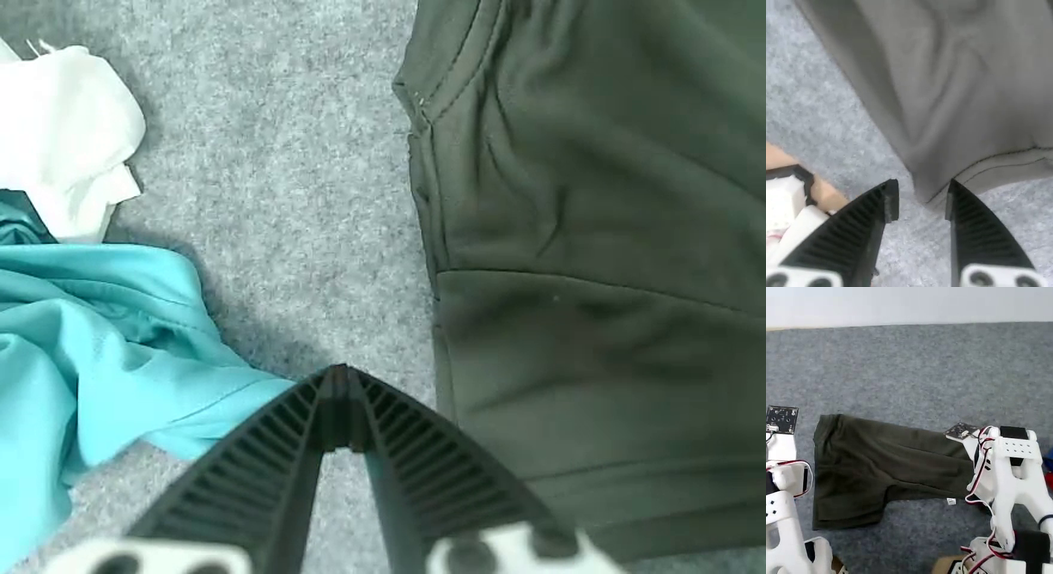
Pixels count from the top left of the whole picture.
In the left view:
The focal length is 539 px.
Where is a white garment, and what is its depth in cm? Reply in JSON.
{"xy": [66, 133], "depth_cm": 18.6}
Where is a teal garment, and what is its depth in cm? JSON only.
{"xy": [84, 347], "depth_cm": 17.2}
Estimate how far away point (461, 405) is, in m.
0.19
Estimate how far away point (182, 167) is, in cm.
20.6
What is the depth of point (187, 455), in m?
0.20
